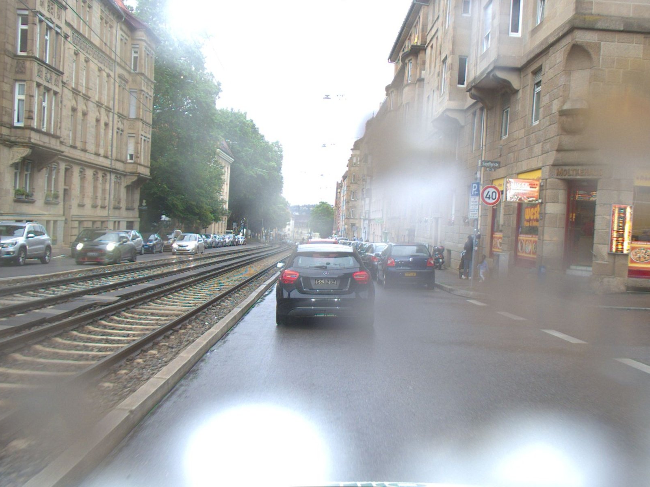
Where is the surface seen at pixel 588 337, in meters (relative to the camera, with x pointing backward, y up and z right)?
(-10.66, -1.47, 4.32)

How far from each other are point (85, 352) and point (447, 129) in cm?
2894

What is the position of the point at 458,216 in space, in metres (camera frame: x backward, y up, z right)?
(-32.10, 1.26, 6.58)

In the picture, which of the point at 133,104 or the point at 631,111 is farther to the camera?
the point at 133,104

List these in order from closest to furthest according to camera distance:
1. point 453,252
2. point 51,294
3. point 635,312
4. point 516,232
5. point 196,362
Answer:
point 196,362, point 635,312, point 51,294, point 516,232, point 453,252

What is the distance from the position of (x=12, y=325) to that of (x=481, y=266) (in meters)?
16.7

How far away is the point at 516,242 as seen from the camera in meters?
23.1

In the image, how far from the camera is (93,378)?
6.95m

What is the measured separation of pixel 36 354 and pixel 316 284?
14.5 feet

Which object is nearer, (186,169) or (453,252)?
(453,252)

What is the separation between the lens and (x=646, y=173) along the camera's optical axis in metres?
18.3

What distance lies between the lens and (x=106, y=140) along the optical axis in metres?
50.0

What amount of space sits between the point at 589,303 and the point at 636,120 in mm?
5765

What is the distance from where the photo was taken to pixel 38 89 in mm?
35401

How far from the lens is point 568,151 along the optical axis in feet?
62.0

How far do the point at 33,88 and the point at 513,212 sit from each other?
25414mm

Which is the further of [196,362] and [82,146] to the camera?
[82,146]

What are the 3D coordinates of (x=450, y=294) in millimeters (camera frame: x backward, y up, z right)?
(-18876, -1401, 3622)

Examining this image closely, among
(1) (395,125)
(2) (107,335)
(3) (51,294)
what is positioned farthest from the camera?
(1) (395,125)

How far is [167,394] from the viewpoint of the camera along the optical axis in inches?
244

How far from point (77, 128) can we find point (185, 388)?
40.6 m

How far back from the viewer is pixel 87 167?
45727 mm

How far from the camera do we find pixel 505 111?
25839 mm
